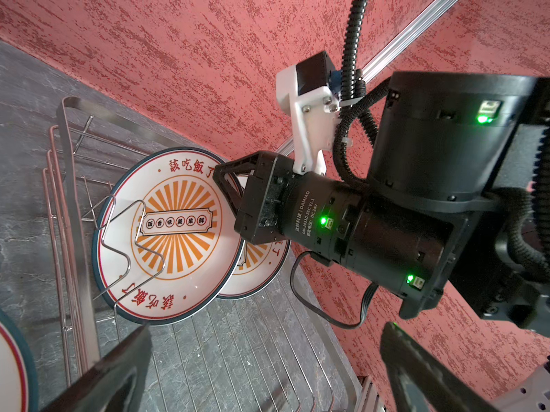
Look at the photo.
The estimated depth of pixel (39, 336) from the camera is 0.19 m.
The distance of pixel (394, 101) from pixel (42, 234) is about 0.34 m.
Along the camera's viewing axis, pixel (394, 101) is 0.12 m out.
